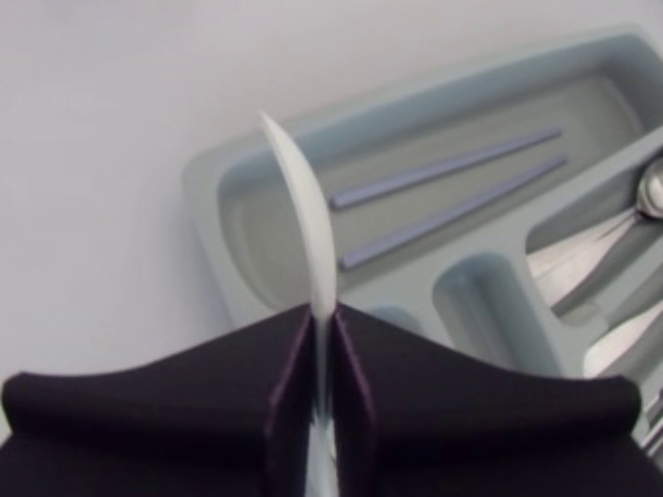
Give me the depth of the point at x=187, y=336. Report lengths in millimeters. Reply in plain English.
The point at x=187, y=336 is at a depth of 201 mm.
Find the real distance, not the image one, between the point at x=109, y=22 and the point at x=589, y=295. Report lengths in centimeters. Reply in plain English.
The point at x=109, y=22 and the point at x=589, y=295 sit about 34.6 cm from each other.
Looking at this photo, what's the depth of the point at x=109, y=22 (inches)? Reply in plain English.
Measured from the camera, the point at x=109, y=22 is 9.6 in away.
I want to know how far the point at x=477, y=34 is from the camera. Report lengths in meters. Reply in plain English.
The distance from the camera to the point at x=477, y=34 is 0.296 m.
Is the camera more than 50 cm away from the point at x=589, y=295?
no
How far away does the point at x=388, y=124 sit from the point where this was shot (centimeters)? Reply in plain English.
From the viewpoint of this photo, the point at x=388, y=124 is 22.8 cm away.
